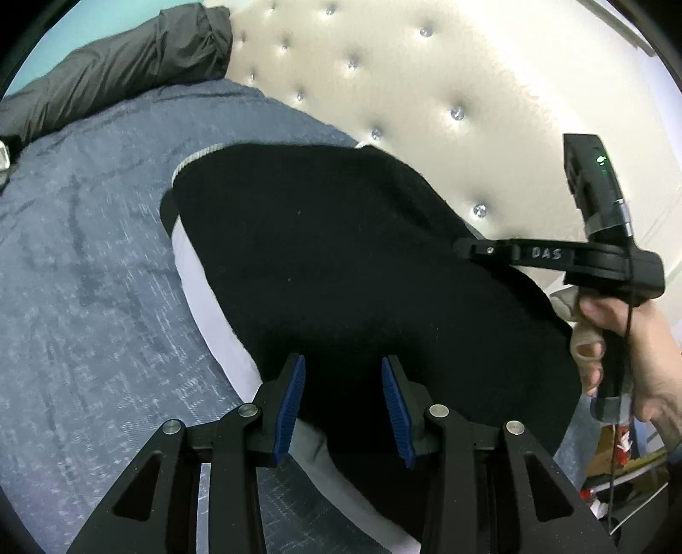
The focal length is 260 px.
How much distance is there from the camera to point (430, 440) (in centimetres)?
6.6

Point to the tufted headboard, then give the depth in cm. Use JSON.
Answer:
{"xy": [426, 85], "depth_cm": 26.8}

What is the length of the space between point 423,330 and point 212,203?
153mm

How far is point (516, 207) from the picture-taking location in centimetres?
27.7

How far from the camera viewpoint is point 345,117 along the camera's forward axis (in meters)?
0.38

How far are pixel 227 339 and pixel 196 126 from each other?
1.384 feet

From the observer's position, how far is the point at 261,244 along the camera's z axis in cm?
14.7

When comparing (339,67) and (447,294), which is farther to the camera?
(339,67)

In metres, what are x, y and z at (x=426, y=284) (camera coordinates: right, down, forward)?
(0.056, -0.004, 0.171)

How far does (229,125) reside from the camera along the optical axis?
35.4 cm

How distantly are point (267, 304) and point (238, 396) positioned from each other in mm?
71

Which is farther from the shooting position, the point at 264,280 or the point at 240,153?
the point at 240,153

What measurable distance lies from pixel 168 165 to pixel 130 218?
0.11m

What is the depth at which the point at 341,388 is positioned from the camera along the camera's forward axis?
0.393 feet

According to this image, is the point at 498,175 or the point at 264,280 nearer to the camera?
the point at 264,280

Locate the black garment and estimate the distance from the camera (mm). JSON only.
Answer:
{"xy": [341, 264], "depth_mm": 157}

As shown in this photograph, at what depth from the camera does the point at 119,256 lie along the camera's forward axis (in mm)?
184

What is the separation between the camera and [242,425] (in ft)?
0.22

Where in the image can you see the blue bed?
(94, 277)

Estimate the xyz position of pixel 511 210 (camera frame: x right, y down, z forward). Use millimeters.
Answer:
(219, -104, 283)
